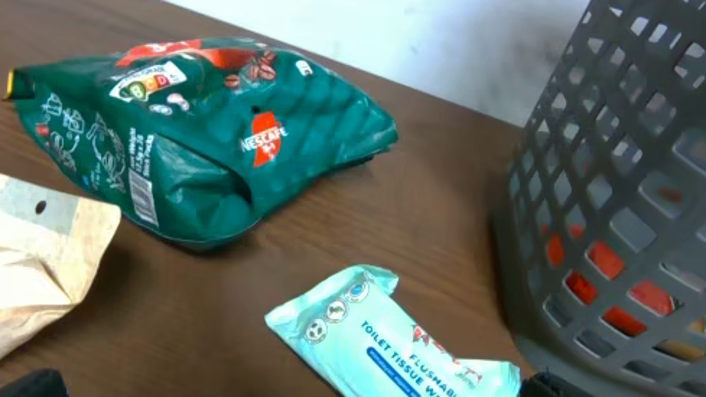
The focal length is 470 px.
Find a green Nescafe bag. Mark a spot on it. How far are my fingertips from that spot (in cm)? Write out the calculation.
Where the fingertips would meet: pixel (287, 396), depth ≈ 9.5 cm
Green Nescafe bag: pixel (194, 127), depth ≈ 27.6 cm
Ahead = object depth − fingertip depth = 27.6 − 9.5 = 18.1 cm
Right of the fingertips ≈ -5.7 cm
Down from the fingertips ≈ -9.4 cm
Straight-line distance = √(ahead² + right² + down²) = √(18.1² + (-5.7)² + (-9.4)²) = 21.2 cm
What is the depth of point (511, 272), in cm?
34.2
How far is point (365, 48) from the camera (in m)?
0.58
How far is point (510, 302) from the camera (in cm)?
33.4
